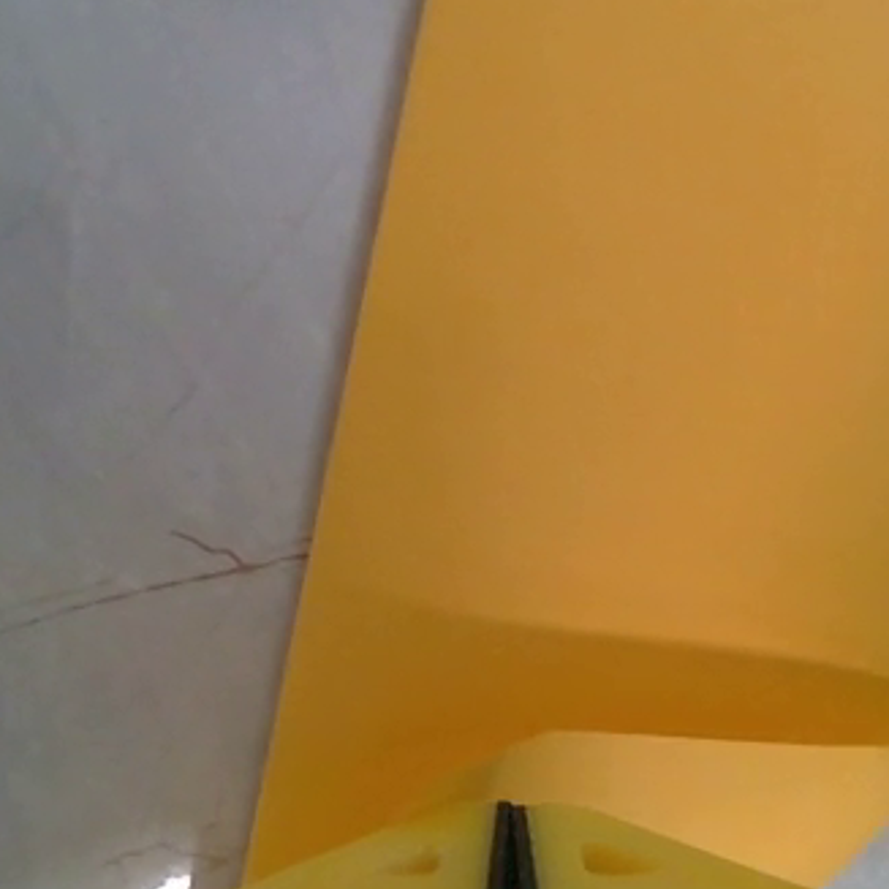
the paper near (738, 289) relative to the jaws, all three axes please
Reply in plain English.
About 2.6 centimeters right, 3.5 centimeters up and 5.1 centimeters forward.
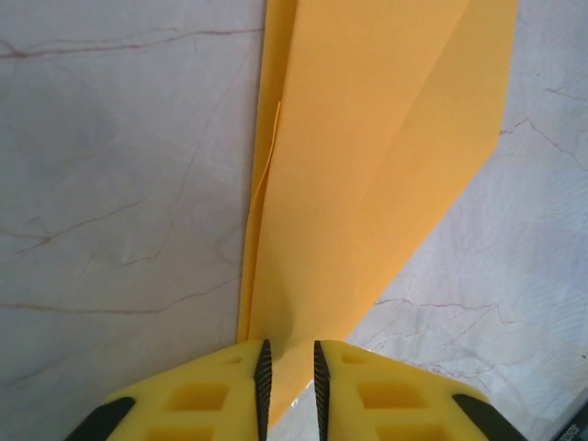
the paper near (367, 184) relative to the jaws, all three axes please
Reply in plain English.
About 2.1 centimeters right, 3.7 centimeters up and 2.7 centimeters forward.
